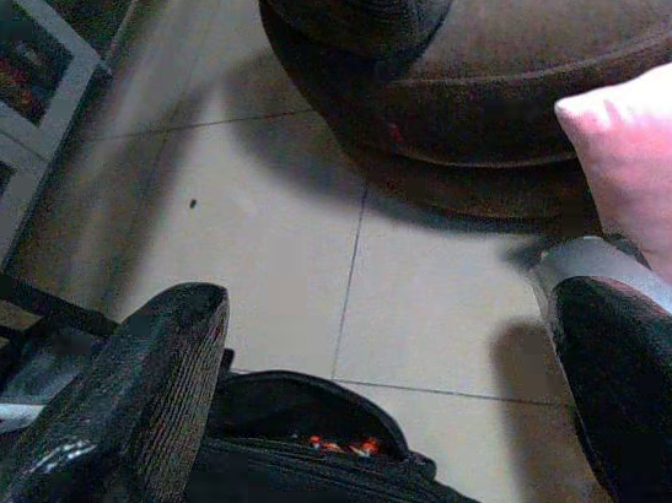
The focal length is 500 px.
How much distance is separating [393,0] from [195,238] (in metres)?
0.740

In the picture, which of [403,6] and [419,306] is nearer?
[403,6]

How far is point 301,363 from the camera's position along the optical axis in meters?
0.858

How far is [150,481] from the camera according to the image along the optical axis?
0.217ft

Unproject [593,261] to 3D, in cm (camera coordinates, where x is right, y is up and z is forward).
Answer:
(20.6, -0.9, 39.9)

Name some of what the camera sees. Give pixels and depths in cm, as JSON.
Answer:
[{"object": "pillow", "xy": [665, 171], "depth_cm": 44.9}]

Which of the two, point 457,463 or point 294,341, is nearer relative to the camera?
point 457,463

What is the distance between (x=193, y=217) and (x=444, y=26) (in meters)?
0.756

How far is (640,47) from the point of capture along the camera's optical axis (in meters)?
0.448

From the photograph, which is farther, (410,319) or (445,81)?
(410,319)

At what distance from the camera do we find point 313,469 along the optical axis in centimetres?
52.8

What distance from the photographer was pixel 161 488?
0.070 m

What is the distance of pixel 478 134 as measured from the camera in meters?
0.577

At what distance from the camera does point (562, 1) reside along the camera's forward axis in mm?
469

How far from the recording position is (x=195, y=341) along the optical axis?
0.263 ft

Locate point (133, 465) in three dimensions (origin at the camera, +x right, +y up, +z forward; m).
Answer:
(-0.024, -0.026, 0.061)

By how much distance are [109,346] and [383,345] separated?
2.461ft

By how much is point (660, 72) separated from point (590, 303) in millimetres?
455
